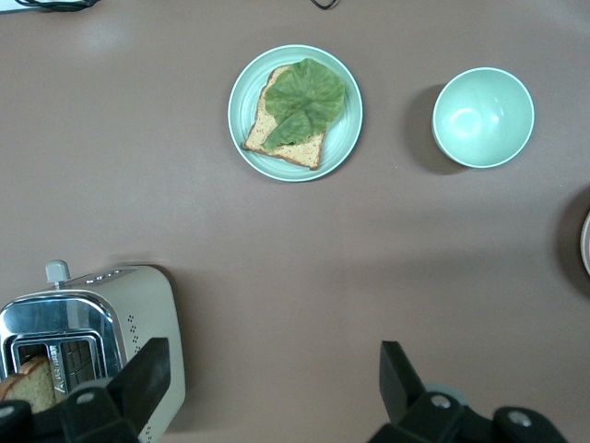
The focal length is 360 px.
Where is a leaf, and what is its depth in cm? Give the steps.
Position in the image: (304, 99)
Opposite edges: (265, 147), (330, 69)
Size in the image = √((330 − 265)² + (147 − 69)²) = 102 px
Real size ≈ 15.1 cm
Depth = focal length × real size ÷ size in the image = 360 × 15.1 ÷ 102 = 53.3 cm
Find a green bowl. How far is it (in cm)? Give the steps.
Position in the image: (484, 111)
Opposite edges: (432, 117), (534, 117)
Size in the image = 534 − 432 = 102 px
Real size ≈ 13.4 cm
Depth = focal length × real size ÷ size in the image = 360 × 13.4 ÷ 102 = 47.3 cm
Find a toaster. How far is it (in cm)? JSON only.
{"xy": [93, 320], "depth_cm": 41.1}
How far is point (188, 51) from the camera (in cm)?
55.9
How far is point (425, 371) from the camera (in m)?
0.570
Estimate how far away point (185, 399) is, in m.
0.598
